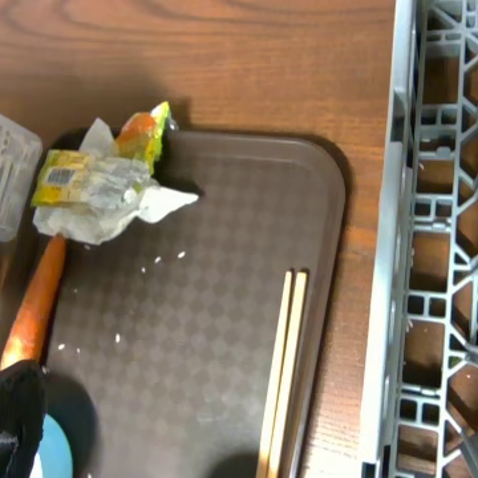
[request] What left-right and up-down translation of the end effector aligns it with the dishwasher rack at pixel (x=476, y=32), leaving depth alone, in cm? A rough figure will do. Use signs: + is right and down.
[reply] [15, -8]
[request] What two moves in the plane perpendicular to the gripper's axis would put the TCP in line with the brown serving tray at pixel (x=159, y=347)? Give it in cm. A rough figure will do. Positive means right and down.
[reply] [-9, 16]
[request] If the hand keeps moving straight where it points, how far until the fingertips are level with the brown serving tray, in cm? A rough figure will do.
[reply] 21
